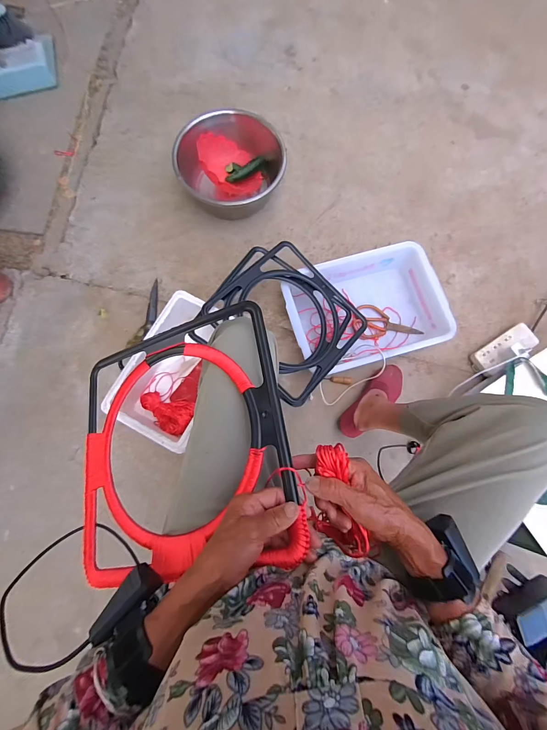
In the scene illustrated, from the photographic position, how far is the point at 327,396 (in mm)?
854

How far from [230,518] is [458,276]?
1005 millimetres

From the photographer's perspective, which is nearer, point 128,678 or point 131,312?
point 128,678

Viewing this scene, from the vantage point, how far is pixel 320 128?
1.076 m

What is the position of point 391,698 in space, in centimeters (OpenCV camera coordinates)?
(7.0, 19.6, 18.4)

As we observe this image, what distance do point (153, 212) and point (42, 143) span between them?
45.7 centimetres

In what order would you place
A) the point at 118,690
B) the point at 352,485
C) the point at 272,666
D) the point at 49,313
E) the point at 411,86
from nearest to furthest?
1. the point at 272,666
2. the point at 118,690
3. the point at 352,485
4. the point at 49,313
5. the point at 411,86

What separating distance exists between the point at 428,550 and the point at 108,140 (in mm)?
1360

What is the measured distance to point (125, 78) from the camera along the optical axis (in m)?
1.077

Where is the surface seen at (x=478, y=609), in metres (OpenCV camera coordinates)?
(0.200, 0.238, 0.305)

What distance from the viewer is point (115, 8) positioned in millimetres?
1156

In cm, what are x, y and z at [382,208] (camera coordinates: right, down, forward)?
(35.5, -51.1, 102.3)

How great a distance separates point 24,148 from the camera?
1007 millimetres

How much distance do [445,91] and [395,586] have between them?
149.9cm

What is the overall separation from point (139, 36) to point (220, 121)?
2.066 feet

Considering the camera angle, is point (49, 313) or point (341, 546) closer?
point (341, 546)

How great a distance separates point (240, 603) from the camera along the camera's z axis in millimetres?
285

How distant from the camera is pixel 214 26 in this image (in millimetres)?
1118

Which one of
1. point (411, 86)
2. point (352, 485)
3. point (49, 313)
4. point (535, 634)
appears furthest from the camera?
point (411, 86)

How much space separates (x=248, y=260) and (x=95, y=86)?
913 mm

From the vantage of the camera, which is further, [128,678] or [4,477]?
[4,477]

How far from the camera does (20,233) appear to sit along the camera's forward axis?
3.157ft

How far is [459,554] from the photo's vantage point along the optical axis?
1.169ft
